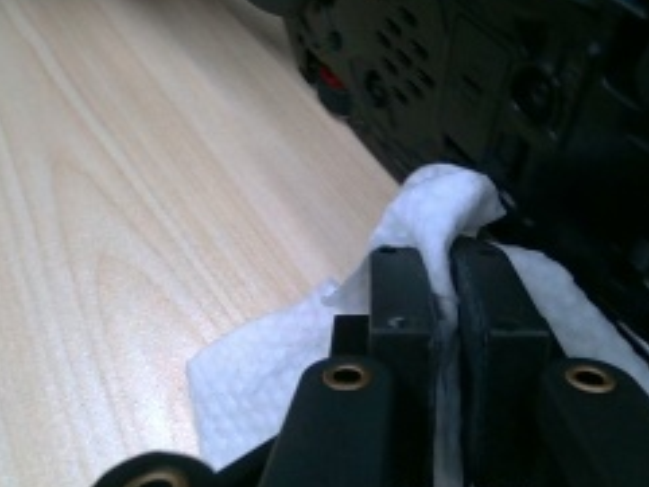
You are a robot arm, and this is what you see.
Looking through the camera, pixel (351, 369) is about 7 centimeters away.
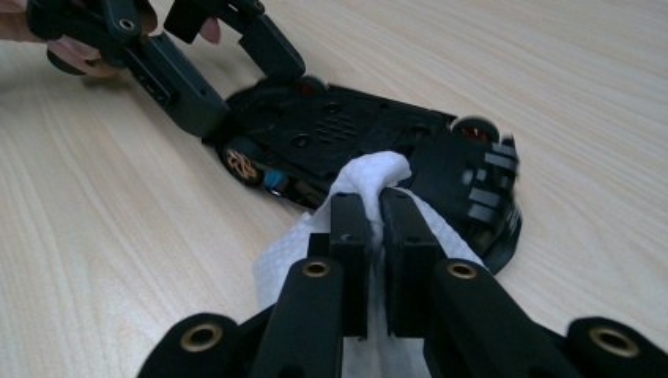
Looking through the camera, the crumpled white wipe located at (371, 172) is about 10 centimeters away.
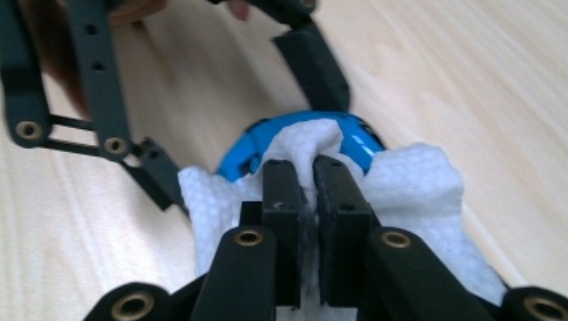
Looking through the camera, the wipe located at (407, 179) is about 9 centimeters away.
